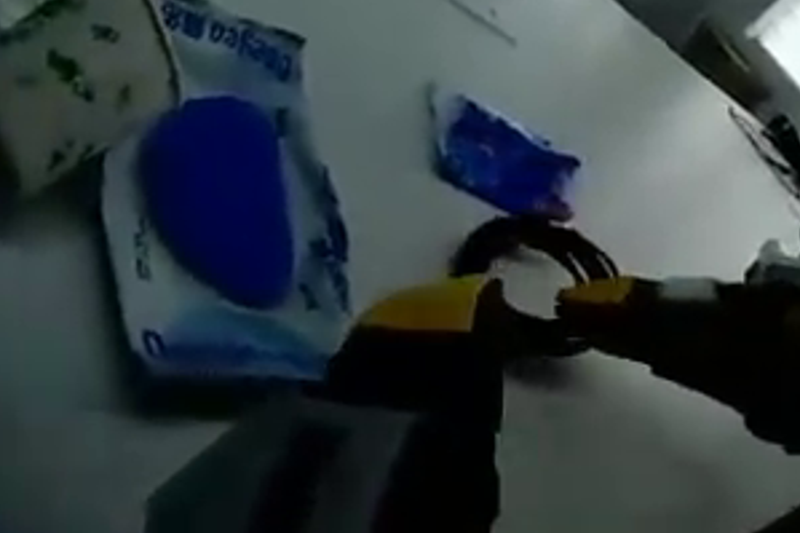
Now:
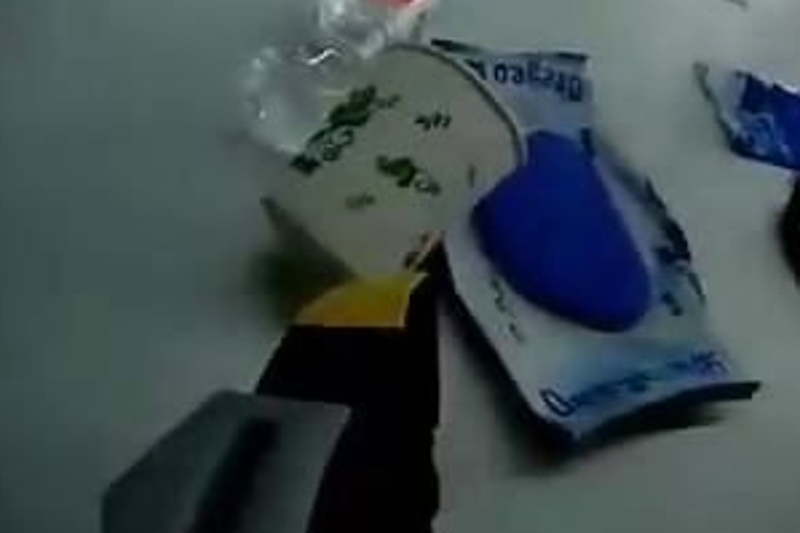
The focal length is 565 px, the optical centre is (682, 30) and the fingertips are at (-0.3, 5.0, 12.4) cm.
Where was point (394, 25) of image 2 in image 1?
out of view
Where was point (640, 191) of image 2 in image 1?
[315, 180]
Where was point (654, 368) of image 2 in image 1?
[265, 348]
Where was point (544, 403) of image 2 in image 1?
[142, 340]
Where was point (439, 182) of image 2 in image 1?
[94, 91]
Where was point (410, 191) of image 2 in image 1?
[67, 90]
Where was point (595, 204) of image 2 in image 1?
[264, 179]
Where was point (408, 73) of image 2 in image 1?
out of view
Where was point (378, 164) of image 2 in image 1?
[49, 56]
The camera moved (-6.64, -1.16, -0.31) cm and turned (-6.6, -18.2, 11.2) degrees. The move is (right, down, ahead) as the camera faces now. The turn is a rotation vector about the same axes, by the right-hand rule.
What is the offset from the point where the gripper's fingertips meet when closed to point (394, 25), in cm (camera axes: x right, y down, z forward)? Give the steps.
In image 1: out of view, so can't triangulate
Depth by eye ≈ 22.9 cm
Right of the camera ≈ -12.9 cm
Down from the camera ≈ -0.2 cm
Offset = (right, down, depth) − fingertips = (-12.9, -0.2, 22.9) − (-0.3, 5.0, 12.4) = (-12.6, -5.2, 10.5) cm
Between the fingers? no
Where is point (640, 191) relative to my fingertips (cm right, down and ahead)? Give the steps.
In image 1: (315, 180)
Lens distortion: too large to triangulate
Depth by eye ≈ 29.7 cm
Right of the camera ≈ -2.3 cm
Down from the camera ≈ 8.7 cm
Offset = (right, down, depth) − fingertips = (-2.3, 8.7, 29.7) − (-0.3, 5.0, 12.4) = (-2.0, 3.7, 17.3) cm
Between the fingers? no
